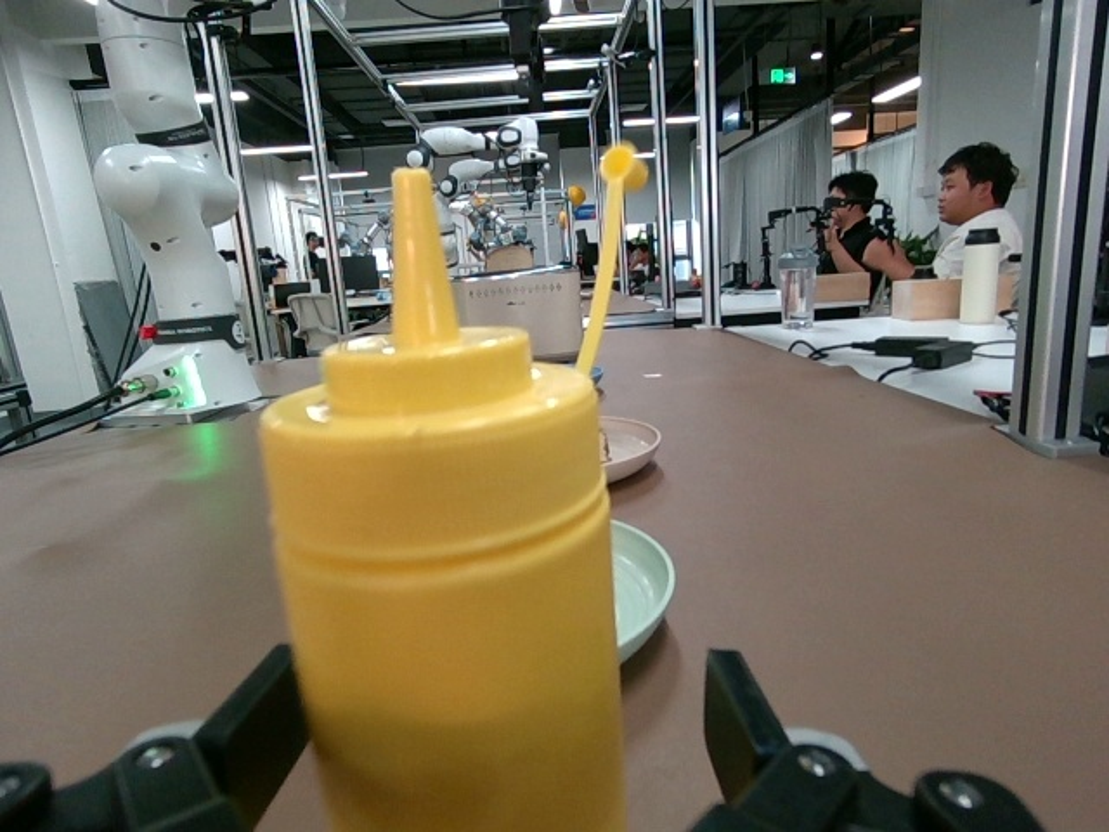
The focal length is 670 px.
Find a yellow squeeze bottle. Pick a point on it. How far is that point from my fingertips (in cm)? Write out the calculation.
Where the fingertips would meet: pixel (514, 663), depth ≈ 16.4 cm
Yellow squeeze bottle: pixel (441, 498), depth ≈ 9.8 cm
Ahead = object depth - fingertip depth = 9.8 - 16.4 = -6.6 cm
Right of the fingertips ≈ -0.6 cm
Down from the fingertips ≈ -4.8 cm
Distance = sqrt(ahead^2 + right^2 + down^2) = sqrt((-6.6)^2 + (-0.6)^2 + (-4.8)^2) = 8.2 cm
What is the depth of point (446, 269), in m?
0.12
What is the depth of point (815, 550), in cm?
42.3
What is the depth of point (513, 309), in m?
1.25
